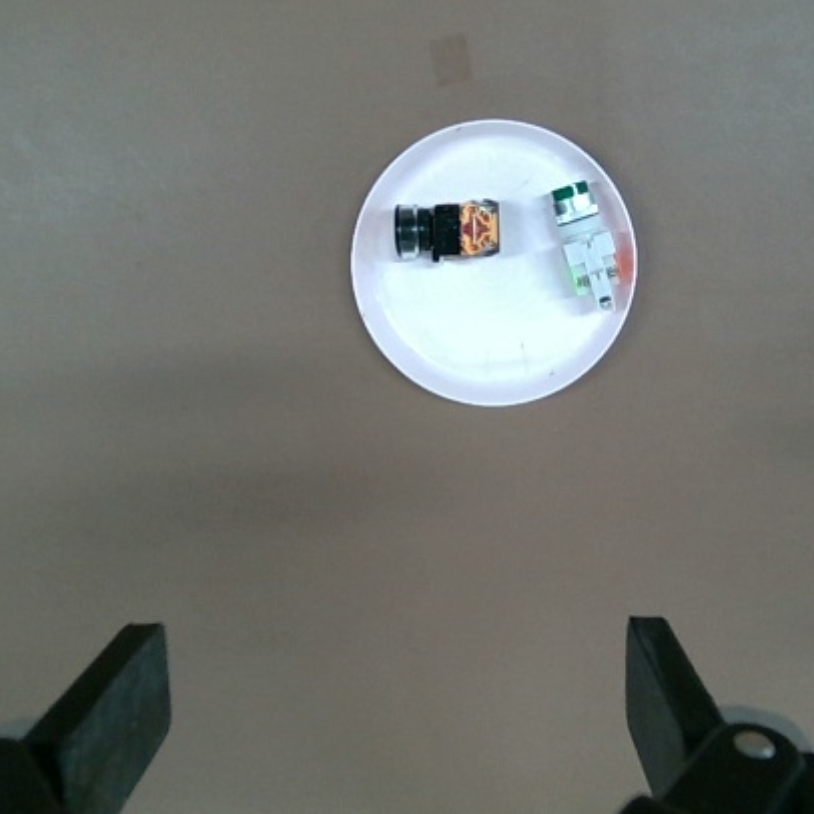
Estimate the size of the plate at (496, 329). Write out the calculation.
True span ~ 18.5 cm
Opposite edges: (494, 121), (494, 405)
Span in pixels = 405 - 121 = 284 px
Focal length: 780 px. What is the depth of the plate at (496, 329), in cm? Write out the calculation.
Depth = focal length * true span / span in pixels = 780 * 18.5 / 284 = 50.8 cm
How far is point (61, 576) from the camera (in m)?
0.570
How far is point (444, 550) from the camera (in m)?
0.548
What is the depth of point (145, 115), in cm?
51.3
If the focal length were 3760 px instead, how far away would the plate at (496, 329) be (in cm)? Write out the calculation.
Depth = focal length * true span / span in pixels = 3760 * 18.5 / 284 = 244.9 cm
